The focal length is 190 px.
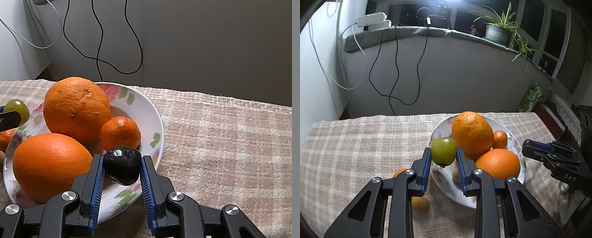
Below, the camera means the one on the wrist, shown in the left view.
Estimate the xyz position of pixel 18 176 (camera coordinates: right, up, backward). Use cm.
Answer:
(-10.7, -5.1, -12.6)

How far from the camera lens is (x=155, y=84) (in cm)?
61.5

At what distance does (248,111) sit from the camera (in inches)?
8.48

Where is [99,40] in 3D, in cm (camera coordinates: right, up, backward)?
(-13.4, 23.7, -51.8)

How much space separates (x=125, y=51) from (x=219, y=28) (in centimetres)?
28.7

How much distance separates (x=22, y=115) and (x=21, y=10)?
0.548 meters

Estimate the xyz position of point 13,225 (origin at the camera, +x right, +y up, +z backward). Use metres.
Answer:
(-0.049, -0.042, -0.049)

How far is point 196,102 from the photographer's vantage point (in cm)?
23.7

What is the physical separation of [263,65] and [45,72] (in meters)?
0.779

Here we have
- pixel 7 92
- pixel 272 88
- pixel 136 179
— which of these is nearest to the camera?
pixel 136 179

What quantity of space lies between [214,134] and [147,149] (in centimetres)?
8.3

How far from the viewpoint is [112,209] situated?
12.7 cm

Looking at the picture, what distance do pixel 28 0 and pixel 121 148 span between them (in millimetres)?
664

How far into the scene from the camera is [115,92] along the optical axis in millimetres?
223

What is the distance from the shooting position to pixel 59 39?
21.80 inches

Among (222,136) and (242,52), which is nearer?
(222,136)

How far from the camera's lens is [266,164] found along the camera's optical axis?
0.542ft

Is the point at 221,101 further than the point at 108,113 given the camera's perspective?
Yes

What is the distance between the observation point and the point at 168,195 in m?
0.081

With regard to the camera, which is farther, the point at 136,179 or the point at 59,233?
the point at 136,179

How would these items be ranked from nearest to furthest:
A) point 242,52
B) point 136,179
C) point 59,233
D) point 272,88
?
point 59,233 < point 136,179 < point 242,52 < point 272,88

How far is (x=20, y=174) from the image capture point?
0.123 m

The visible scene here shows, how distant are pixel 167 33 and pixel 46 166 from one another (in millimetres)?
460
